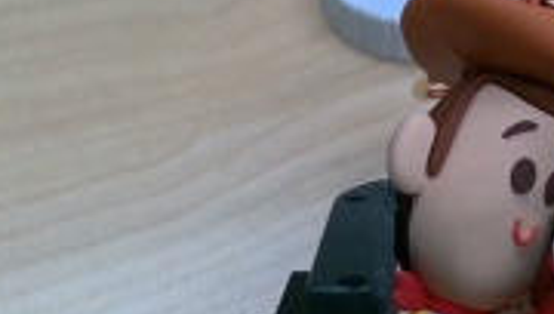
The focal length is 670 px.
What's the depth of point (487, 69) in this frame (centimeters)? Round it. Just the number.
12
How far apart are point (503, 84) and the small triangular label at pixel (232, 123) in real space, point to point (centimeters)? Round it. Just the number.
Not found
